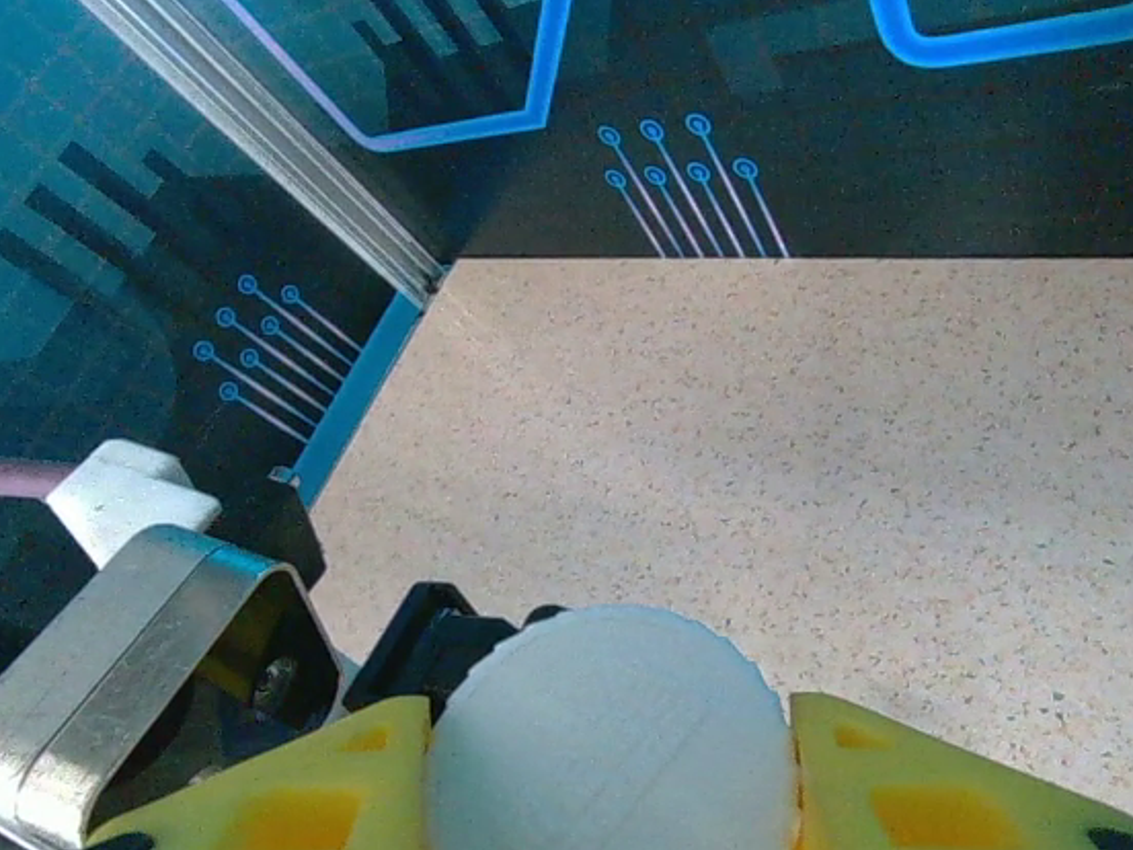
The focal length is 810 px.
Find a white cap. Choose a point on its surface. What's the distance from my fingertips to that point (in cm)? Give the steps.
Where the fingertips would meet: at (614, 746), depth ≈ 9.3 cm
White cap: at (610, 762), depth ≈ 7.5 cm
Forward = object depth − fingertip depth = 7.5 − 9.3 = -1.8 cm
Right of the fingertips ≈ -0.1 cm
Down from the fingertips ≈ -0.5 cm
Total distance = √(forward² + right² + down²) = √((-1.8)² + (-0.1)² + (-0.5)²) = 1.9 cm
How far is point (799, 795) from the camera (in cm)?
7.3
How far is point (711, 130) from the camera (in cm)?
51.0
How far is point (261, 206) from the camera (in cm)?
73.3
